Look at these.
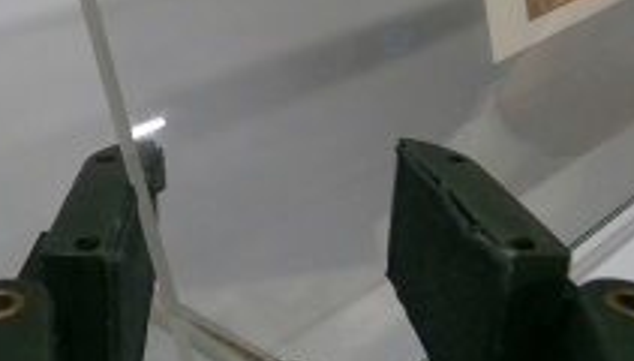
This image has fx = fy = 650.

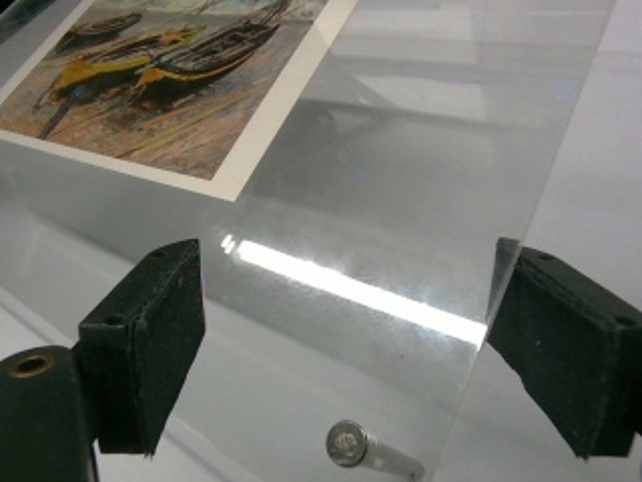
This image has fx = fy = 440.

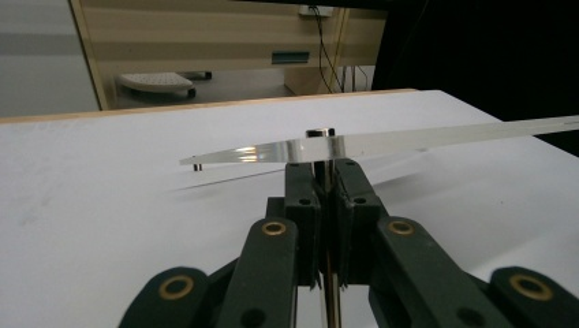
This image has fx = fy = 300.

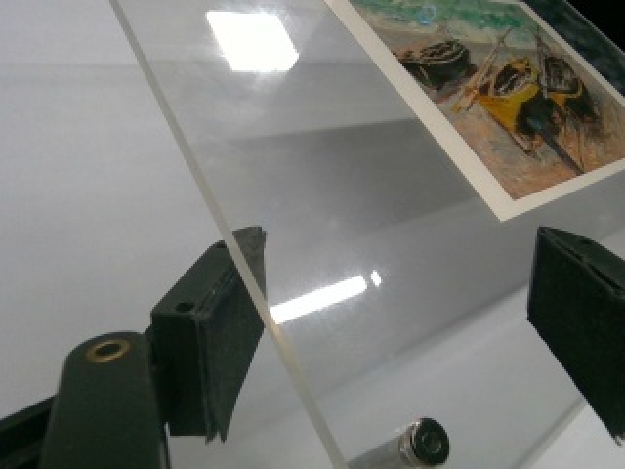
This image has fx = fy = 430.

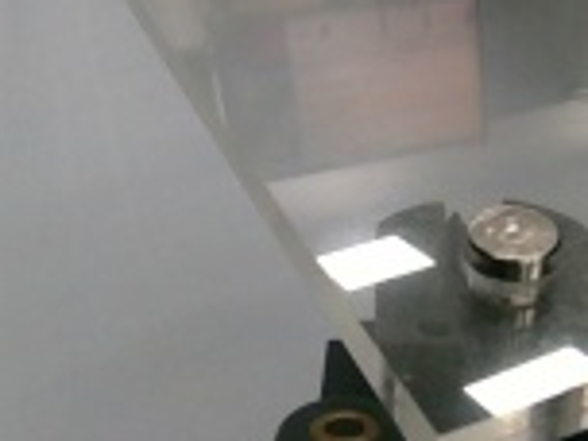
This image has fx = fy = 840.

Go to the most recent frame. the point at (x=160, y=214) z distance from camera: 15.7 cm
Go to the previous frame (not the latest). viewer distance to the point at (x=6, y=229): 14.9 cm
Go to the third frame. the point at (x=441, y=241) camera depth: 27.1 cm
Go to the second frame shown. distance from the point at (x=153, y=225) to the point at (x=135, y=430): 16.5 cm
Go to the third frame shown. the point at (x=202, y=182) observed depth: 30.3 cm
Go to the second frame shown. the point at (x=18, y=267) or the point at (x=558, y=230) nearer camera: The point at (x=558, y=230)
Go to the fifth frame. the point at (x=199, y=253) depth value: 15.1 cm
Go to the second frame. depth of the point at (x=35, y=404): 5.5 cm
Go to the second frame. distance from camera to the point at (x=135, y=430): 6.9 cm
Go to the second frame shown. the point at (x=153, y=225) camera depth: 21.9 cm
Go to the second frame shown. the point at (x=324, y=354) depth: 15.8 cm
